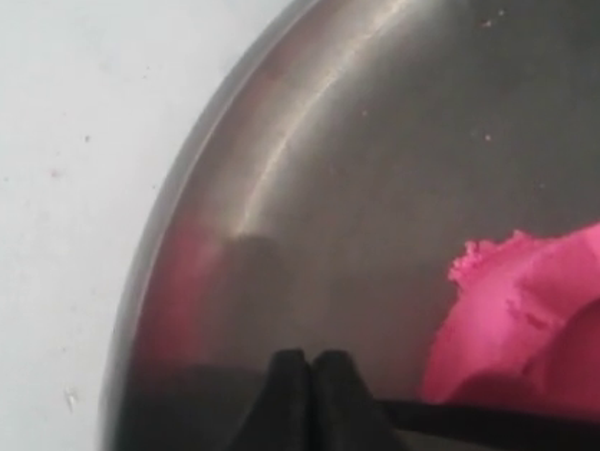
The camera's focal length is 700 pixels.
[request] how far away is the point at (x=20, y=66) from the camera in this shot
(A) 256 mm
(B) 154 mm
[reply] (B)
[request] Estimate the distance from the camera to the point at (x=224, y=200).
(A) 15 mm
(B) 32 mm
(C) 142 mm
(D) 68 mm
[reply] (C)
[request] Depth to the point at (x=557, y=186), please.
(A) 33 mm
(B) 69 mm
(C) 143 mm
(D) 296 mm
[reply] (C)
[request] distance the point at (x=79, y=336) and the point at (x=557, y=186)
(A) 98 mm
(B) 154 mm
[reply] (A)
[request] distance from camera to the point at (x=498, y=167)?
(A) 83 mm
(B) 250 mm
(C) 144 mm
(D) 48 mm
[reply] (C)
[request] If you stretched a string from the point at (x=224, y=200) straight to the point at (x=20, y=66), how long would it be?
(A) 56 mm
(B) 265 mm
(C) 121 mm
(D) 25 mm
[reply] (A)
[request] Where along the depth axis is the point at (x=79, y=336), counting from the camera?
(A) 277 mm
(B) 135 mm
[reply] (B)
